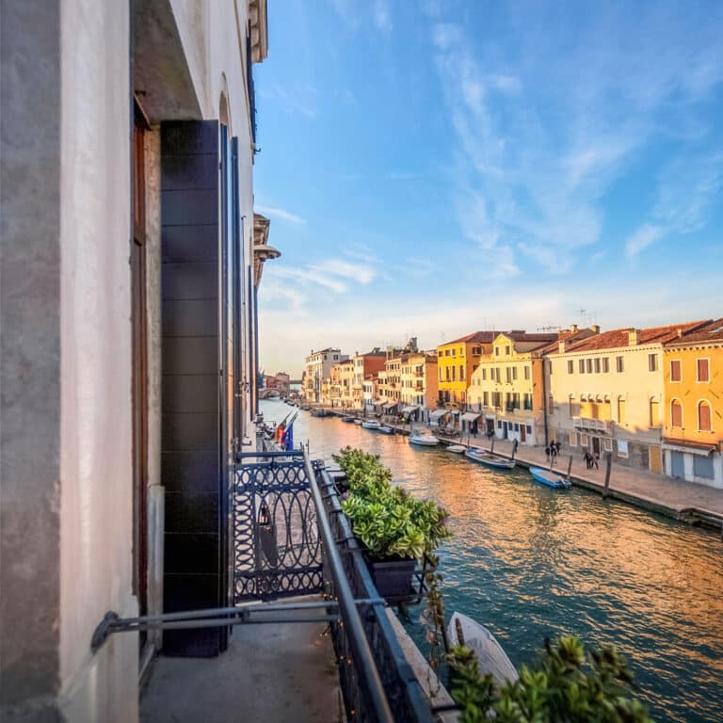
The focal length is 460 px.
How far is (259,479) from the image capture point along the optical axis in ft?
14.9

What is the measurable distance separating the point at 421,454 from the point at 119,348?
37469mm

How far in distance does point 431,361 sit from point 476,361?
9.47 m

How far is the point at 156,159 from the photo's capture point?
356 cm

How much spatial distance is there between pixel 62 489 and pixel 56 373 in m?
0.31

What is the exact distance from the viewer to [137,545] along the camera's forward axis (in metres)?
2.73

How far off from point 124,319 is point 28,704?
116cm

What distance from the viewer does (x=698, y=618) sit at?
1268 cm

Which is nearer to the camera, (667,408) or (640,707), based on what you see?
(640,707)

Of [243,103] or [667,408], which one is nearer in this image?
[243,103]

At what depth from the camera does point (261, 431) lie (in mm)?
18766

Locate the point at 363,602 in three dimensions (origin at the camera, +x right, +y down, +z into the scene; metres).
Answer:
(0.01, 0.89, 1.68)

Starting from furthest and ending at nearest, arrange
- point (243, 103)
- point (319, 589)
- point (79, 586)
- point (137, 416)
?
point (243, 103) > point (319, 589) > point (137, 416) > point (79, 586)

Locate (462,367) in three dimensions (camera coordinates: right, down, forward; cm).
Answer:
(1039, 63, 4681)

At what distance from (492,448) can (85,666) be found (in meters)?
35.4

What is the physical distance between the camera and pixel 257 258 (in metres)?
15.7

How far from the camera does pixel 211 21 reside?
412cm

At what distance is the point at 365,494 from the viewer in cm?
326

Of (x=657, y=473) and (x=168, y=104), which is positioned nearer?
(x=168, y=104)

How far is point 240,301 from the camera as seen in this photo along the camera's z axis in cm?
701

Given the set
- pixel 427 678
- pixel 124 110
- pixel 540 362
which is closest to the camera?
pixel 124 110

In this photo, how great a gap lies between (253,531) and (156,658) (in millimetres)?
1135

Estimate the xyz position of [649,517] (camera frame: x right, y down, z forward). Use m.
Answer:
(12.36, 6.69, 19.59)
